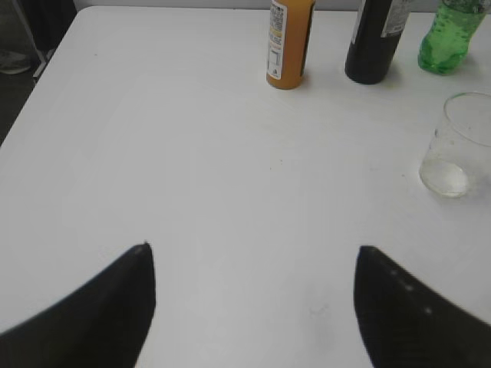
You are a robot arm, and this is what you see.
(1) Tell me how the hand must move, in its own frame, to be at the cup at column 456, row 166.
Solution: 19.0 cm right, then 4.5 cm down, then 23.3 cm forward
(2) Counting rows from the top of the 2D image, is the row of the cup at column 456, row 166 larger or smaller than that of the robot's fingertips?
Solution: smaller
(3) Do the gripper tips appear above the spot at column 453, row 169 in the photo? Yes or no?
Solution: no
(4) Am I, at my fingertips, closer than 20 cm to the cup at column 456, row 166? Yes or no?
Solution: no
